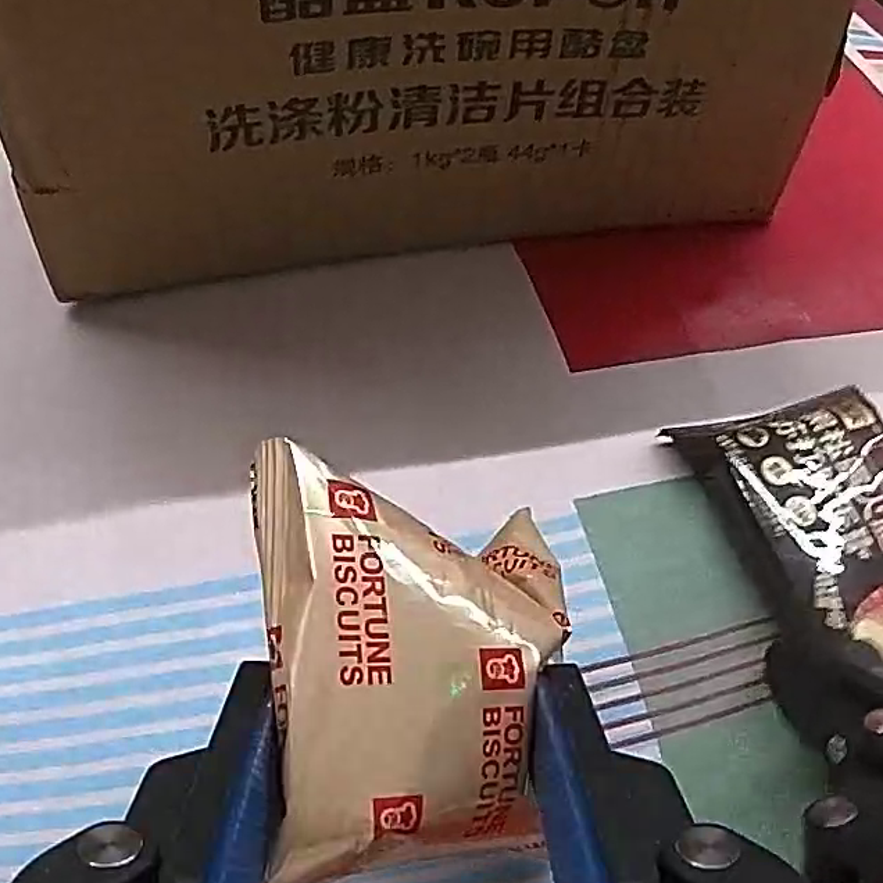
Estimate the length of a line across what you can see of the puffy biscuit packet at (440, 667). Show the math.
Physical span ≈ 3.5 cm
Edges: (272, 671), (539, 665)
Apparent span = √((539 - 272)² + (671 - 665)²) = 267 px
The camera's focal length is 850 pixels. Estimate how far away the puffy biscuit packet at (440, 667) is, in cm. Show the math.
Depth = focal length × physical span / apparent span = 850 × 3.5 / 267 = 11.1 cm
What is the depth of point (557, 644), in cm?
11.7
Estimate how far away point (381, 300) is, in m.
0.235
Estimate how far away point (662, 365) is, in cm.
22.4
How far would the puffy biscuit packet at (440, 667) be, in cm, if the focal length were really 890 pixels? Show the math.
Depth = focal length × physical span / apparent span = 890 × 3.5 / 267 = 11.7 cm
